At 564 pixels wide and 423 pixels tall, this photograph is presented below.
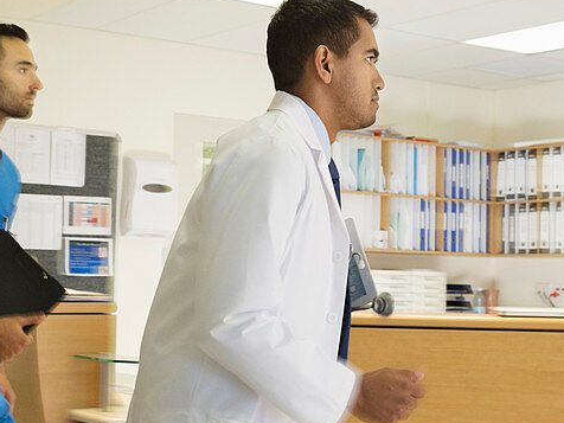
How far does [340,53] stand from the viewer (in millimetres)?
1930

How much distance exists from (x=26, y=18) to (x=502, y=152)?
3.55 metres

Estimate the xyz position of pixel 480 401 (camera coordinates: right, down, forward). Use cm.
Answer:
(56, 53, 320)

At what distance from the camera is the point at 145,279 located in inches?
259

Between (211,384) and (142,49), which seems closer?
(211,384)

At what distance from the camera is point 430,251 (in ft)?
25.1

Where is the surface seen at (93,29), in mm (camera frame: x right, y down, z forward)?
(-1089, -1052, 6477)

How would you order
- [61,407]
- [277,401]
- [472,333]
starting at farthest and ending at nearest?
[61,407] > [472,333] > [277,401]

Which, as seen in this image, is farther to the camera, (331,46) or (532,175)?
(532,175)

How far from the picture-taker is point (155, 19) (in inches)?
246

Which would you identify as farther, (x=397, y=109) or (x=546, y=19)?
(x=397, y=109)

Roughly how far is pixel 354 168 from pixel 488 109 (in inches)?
61.0

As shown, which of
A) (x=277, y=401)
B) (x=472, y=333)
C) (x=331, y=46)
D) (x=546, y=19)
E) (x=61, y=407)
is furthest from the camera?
(x=546, y=19)

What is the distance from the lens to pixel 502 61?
7.23 meters

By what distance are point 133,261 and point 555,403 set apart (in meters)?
3.75

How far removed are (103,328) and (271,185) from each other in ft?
7.94

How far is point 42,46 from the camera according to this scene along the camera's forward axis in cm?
629

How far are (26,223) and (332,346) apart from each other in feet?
15.1

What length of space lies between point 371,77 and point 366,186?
5.37m

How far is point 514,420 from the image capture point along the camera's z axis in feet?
10.4

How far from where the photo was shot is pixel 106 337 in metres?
3.95

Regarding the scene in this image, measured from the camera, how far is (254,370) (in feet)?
5.19

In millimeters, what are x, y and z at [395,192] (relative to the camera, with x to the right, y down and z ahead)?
(747, -126, 7481)
